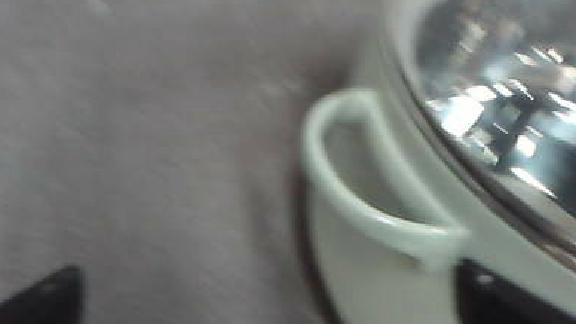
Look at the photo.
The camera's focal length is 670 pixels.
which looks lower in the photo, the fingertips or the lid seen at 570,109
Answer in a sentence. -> In the photo, the fingertips appear lower than the lid seen at 570,109.
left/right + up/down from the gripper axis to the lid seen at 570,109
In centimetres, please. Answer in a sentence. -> Move the gripper 17.1 cm to the right and 4.2 cm down.
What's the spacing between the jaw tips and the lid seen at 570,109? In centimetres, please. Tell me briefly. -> 30.8 cm from the fingertips.
